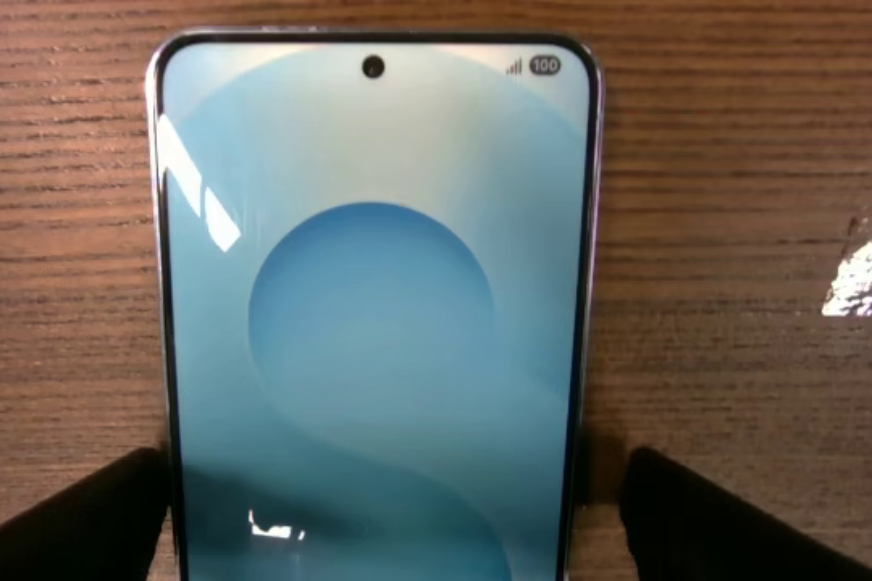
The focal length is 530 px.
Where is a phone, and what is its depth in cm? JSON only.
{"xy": [375, 158], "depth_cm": 8.4}
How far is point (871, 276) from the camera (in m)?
0.09
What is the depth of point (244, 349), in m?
0.09
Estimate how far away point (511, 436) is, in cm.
9.2
